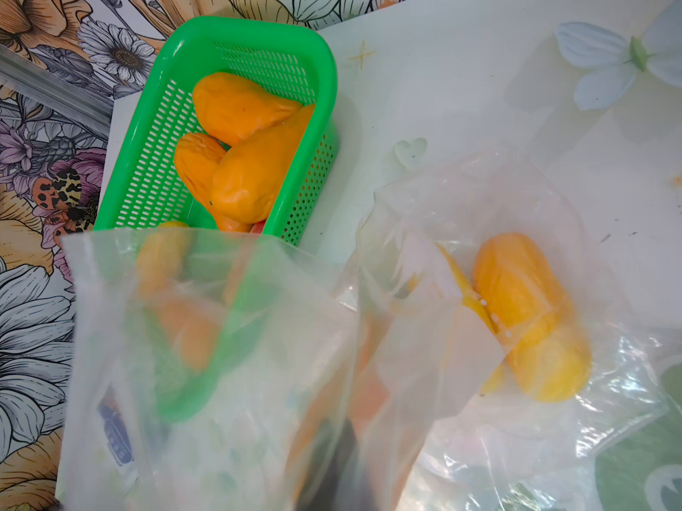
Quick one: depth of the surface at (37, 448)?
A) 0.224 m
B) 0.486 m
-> B
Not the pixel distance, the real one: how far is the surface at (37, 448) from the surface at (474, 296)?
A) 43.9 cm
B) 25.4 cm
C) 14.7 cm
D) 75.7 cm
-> D
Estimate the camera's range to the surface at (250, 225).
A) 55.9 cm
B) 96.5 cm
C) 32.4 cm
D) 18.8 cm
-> C
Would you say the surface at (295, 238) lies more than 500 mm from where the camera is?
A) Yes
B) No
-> B
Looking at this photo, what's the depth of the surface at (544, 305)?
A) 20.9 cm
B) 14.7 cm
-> A
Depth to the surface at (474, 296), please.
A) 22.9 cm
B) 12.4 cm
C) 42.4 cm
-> A
